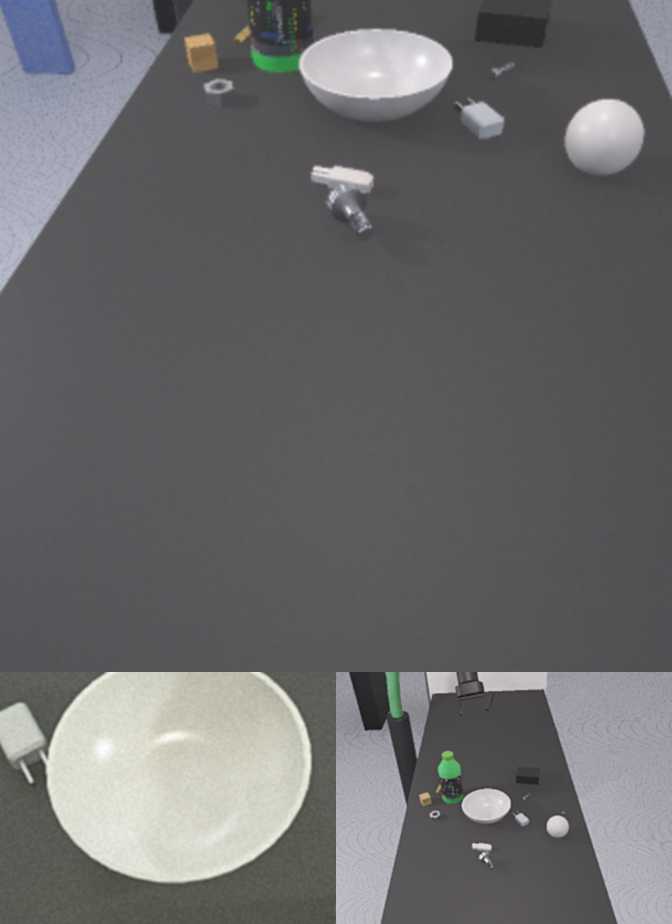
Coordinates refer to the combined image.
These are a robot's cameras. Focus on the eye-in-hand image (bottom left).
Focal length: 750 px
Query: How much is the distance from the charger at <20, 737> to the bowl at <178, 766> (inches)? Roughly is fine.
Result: Estimated: 4 inches.
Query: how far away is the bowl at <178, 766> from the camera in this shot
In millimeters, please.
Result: Roughly 421 millimeters.
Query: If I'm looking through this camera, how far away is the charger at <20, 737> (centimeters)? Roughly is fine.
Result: The camera is 43 centimeters from the charger at <20, 737>.
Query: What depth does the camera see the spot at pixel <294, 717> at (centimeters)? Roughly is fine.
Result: Looks like 38 centimeters.
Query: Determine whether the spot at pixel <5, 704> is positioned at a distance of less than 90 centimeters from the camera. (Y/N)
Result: Y
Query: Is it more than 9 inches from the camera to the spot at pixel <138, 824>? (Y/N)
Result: Y
